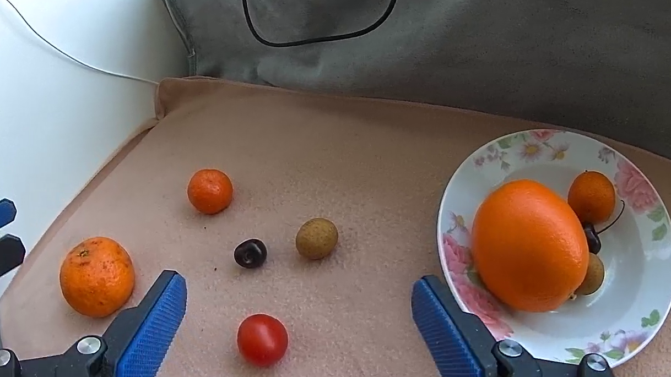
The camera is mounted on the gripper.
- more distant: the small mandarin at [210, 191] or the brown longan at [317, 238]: the small mandarin
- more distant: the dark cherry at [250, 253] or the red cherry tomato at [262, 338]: the dark cherry
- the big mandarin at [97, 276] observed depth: 23 centimetres
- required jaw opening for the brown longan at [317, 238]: 3 centimetres
